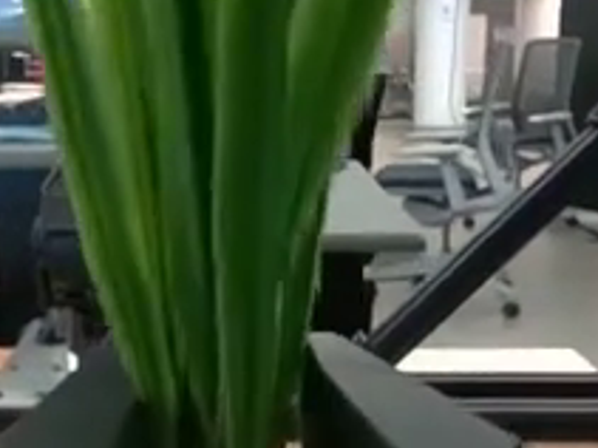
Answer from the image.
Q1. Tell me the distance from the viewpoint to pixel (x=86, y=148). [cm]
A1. 9.1 cm from the camera.

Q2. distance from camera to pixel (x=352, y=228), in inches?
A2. About 37.7 in from the camera.

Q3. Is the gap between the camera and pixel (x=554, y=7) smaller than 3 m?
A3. No

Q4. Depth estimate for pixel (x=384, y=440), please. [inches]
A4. It's roughly 3.2 in from the lens.

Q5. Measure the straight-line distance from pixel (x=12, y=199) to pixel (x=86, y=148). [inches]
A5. About 34.0 in, straight-line.

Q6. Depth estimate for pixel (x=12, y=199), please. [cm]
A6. It's roughly 90.9 cm from the lens.

